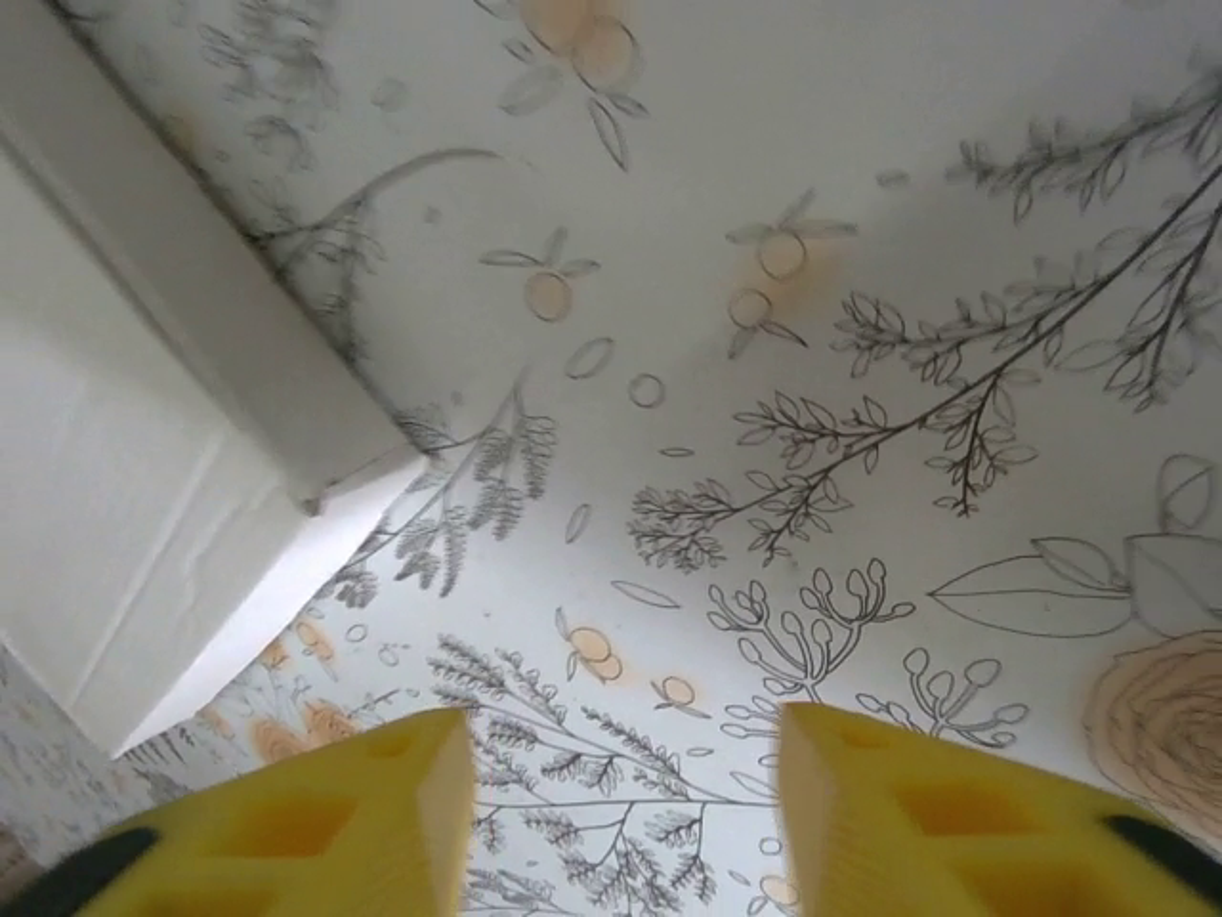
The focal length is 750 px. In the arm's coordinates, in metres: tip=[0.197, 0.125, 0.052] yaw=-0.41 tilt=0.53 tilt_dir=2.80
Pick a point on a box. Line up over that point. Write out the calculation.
Box: at (197, 459)
Where the gripper would land: (754, 562)
Offset right in the picture ≈ -0.102 m
Offset up in the picture ≈ 0.010 m
Picture right, in the arm's axes = (cos(yaw), sin(yaw)) = (cos(-0.41), sin(-0.41)) = (0.917, -0.399)
Picture up, in the arm's axes = (-sin(yaw), cos(yaw)) = (0.399, 0.917)
Move = offset right × picture right + offset up × picture up = -0.102 × (0.917, -0.399) + 0.010 × (0.399, 0.917) = (-0.090, 0.050) m
Goal = tip + move = (0.197, 0.125) + (-0.090, 0.050) = (0.107, 0.175) m
Length of the move = √((-0.090)² + 0.050²) = 0.103 m
Lined up before moving (within 0.02 m)? 0.103 ≥ 0.02, so no
